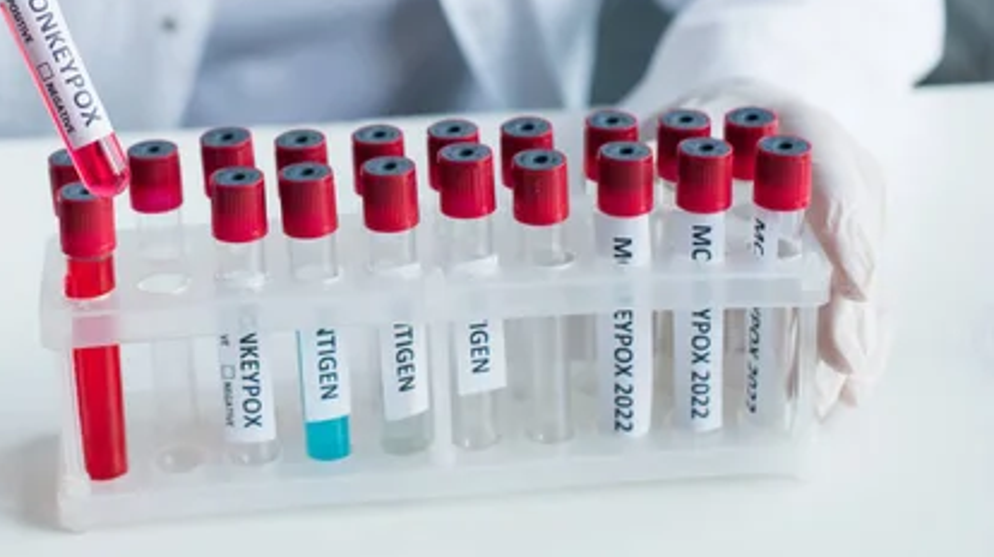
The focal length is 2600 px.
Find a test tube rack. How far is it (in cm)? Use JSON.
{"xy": [430, 308], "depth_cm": 75.0}
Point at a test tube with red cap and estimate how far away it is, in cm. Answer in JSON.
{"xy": [46, 42], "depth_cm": 76.2}
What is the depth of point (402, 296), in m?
0.749
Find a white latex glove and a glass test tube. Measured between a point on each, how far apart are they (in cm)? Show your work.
White latex glove: pixel (834, 231), depth ≈ 79.7 cm
Glass test tube: pixel (399, 334), depth ≈ 75.4 cm
Offset across the image ≈ 13.8 cm
Depth offset = 79.7 − 75.4 = 4.3 cm
Straight-line distance = √(offset across the image² + depth offset²) = √(13.8² + 4.3²) = 14.5 cm
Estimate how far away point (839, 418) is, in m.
0.795
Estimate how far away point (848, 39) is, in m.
0.992
